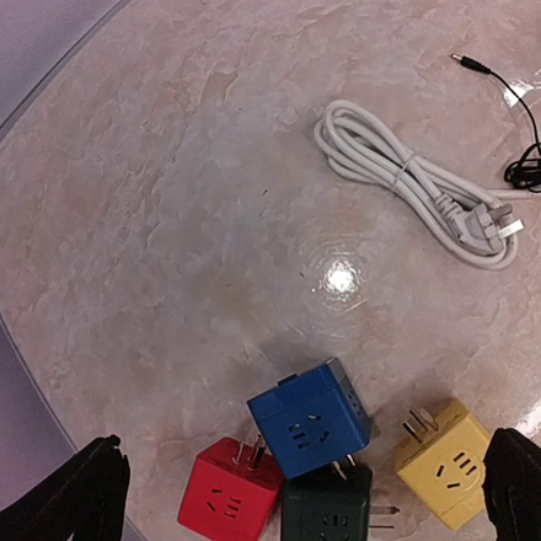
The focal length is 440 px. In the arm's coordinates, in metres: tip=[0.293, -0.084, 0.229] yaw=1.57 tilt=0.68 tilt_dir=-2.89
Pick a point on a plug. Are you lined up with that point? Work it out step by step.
Plug: at (236, 481)
Going straight down, the gripper lands at: (363, 375)
Error right in the image ≈ -0.079 m
Error up in the image ≈ -0.067 m
Image right, in the arm's axes = (cos(yaw), sin(yaw)) = (cos(1.57), sin(1.57)) = (0.001, 1.000)
Image up, in the arm's axes = (-sin(yaw), cos(yaw)) = (-1.000, 0.001)
Move = error right * image right + error up * image up = -0.079 * (0.001, 1.000) + (-0.067) * (-1.000, 0.001) = (0.067, -0.079) m
Target = tip + move = (0.293, -0.084) + (0.067, -0.079) = (0.360, -0.163) m
Distance to move = sqrt(0.067^2 + (-0.079)^2) = 0.104 m
Lined up (within 0.02 m)? 0.104 >= 0.02, so no
